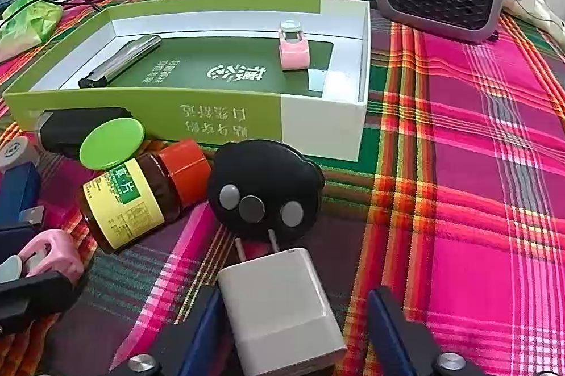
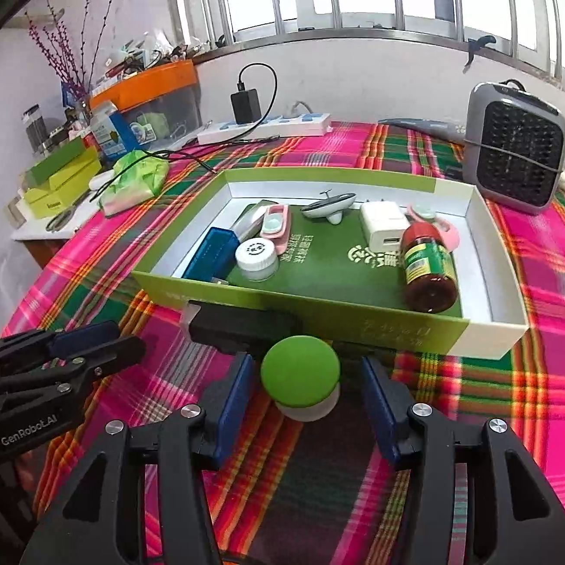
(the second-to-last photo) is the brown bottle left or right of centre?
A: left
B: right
A
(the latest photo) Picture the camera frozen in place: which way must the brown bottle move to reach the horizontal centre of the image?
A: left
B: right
A
